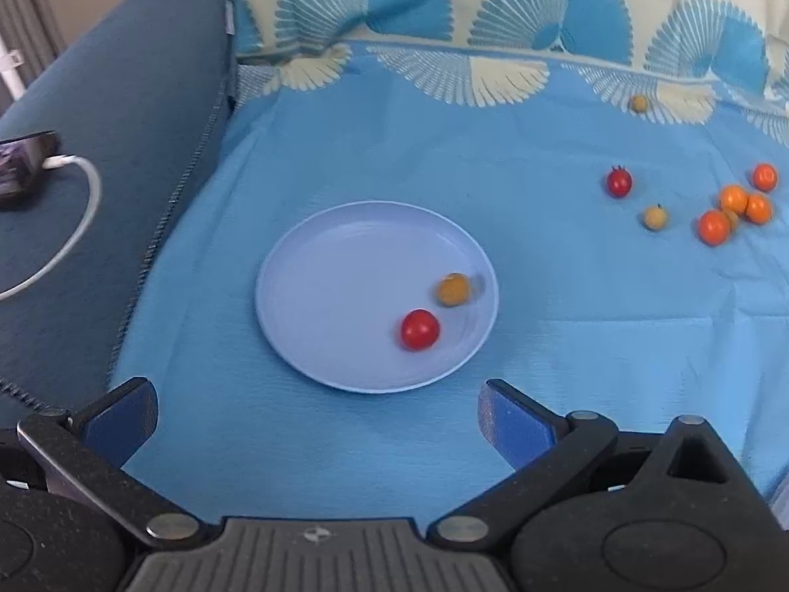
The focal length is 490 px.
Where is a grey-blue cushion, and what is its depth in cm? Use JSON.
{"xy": [137, 95], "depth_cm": 42.6}
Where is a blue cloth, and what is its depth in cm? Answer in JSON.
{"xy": [624, 322], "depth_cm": 35.6}
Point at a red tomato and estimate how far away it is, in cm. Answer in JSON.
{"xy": [421, 328], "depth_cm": 35.3}
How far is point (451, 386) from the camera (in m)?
0.343
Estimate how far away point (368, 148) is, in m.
0.527
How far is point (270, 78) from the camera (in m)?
0.636
